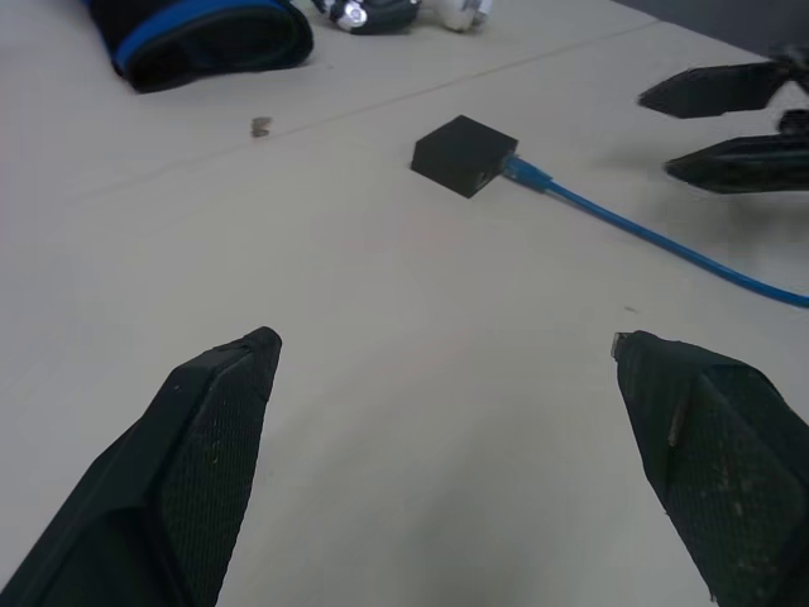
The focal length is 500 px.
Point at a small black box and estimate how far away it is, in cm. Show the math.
Pixel: (462, 154)
Edges: (426, 136), (499, 172)
Size in pixels = sqrt((499 - 426)^2 + (172 - 136)^2) = 81 px
Real size: about 4.9 cm
Distance = focal length * real size / size in pixels = 500 * 4.9 / 81 = 30.2 cm
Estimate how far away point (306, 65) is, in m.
0.375
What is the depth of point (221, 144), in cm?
29.0
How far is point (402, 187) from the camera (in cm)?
28.5
